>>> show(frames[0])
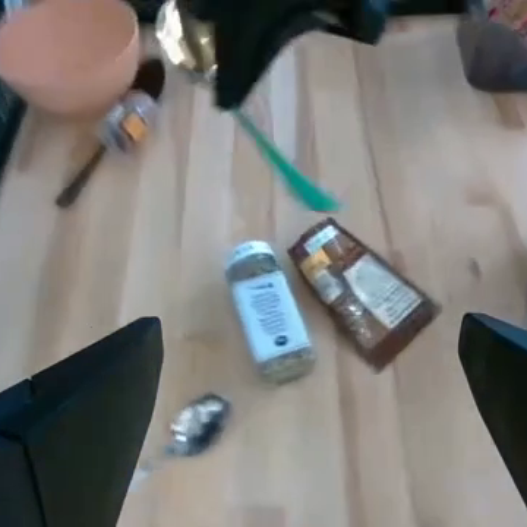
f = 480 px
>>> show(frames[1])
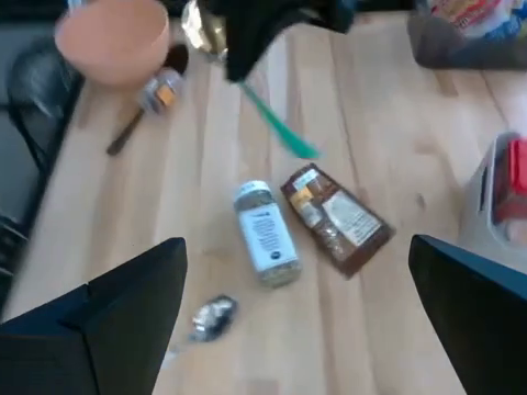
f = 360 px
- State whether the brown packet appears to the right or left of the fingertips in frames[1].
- Right.
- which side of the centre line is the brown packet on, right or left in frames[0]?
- Right.
